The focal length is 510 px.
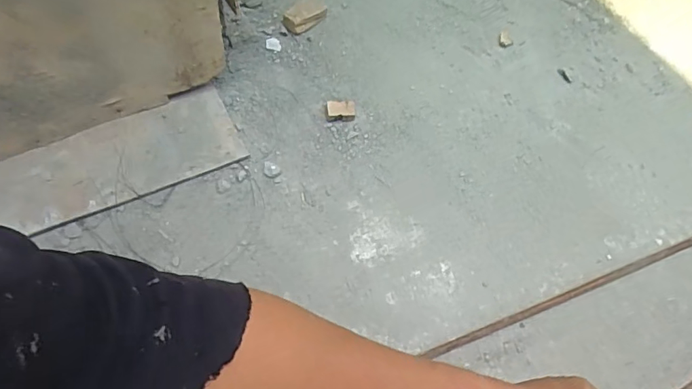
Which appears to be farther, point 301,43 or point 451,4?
point 451,4

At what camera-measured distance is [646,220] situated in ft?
2.937

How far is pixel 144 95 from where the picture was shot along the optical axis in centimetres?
83.6

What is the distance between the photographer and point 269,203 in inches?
32.71

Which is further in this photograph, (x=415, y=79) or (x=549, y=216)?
(x=415, y=79)

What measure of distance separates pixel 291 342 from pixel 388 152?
25.49 inches

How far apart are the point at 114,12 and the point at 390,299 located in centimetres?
58.3

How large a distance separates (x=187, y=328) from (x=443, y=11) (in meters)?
1.004

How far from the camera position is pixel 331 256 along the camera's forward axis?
2.620 feet

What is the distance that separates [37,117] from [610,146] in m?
0.988

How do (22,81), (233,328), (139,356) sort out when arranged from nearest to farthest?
(139,356), (233,328), (22,81)

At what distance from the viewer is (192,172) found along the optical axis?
828mm

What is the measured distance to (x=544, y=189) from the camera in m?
0.903

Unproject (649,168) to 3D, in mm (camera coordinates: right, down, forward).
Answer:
(538, -49, 946)

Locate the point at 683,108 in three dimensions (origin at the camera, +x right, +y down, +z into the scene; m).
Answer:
(0.648, -0.168, 1.021)

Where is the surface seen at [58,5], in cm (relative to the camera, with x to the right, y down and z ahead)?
(-38.7, -25.5, 63.9)

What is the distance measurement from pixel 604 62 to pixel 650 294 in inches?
19.21

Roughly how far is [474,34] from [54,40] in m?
0.795

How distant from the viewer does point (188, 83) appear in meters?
0.860

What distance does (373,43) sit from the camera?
103.1cm

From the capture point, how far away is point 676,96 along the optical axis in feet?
3.397

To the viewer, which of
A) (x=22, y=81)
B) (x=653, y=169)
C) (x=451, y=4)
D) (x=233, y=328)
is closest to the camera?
(x=233, y=328)
